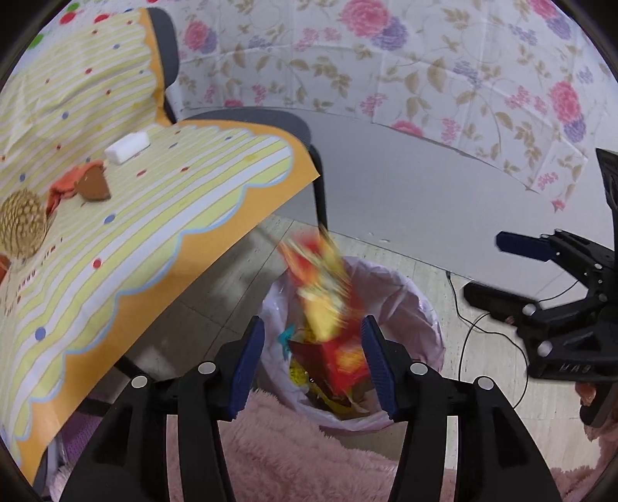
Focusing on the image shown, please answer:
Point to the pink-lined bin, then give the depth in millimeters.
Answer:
(417, 309), 352 millimeters

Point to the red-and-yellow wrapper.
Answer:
(325, 309)

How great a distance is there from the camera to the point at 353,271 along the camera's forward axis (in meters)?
0.392

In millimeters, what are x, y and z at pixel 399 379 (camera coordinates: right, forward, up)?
(31, 72, -40)

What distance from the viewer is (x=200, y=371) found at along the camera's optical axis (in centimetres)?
7.2

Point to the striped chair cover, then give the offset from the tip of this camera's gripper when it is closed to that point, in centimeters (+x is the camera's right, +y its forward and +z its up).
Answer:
(154, 216), offset (-13.7, 4.3, 7.6)

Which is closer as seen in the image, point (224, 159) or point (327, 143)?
point (224, 159)

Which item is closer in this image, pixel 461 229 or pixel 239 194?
pixel 239 194

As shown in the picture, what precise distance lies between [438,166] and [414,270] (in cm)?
35.6

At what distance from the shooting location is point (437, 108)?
0.392 metres

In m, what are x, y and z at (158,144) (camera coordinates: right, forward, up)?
(-0.259, 0.306, 0.202)

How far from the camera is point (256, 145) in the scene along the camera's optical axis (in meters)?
0.247

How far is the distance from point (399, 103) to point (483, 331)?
2.288 feet

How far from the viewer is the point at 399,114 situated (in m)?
0.443

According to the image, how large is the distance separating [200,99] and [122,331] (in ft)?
2.527

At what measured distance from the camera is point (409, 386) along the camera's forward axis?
69mm

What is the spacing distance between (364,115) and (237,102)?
14.78 inches

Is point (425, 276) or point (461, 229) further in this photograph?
point (425, 276)

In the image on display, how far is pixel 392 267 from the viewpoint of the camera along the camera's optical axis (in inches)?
29.07

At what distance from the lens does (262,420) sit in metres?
0.132
